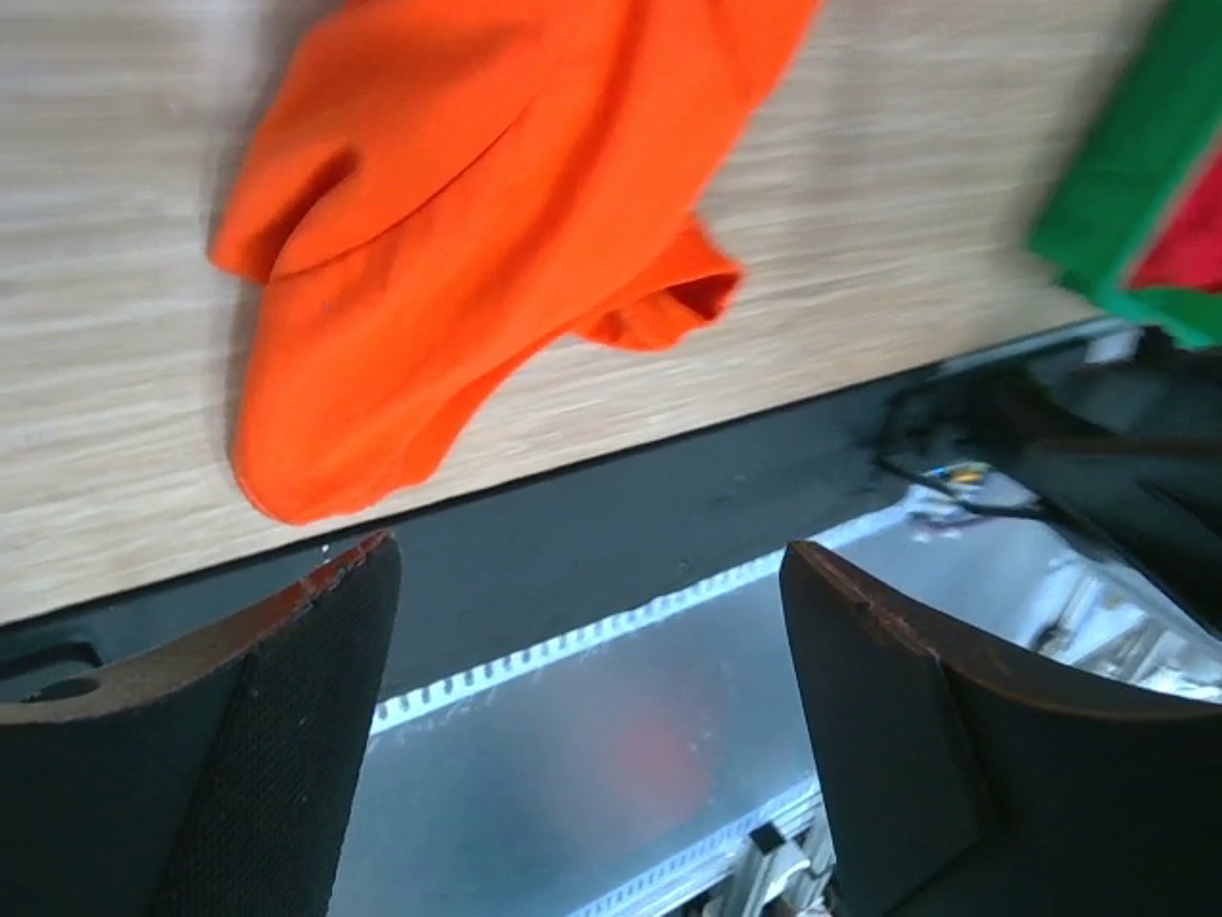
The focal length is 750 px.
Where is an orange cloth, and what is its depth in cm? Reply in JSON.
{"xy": [472, 180], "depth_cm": 20.3}
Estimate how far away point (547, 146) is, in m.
0.207
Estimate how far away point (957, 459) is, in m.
0.496
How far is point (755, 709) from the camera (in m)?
0.576
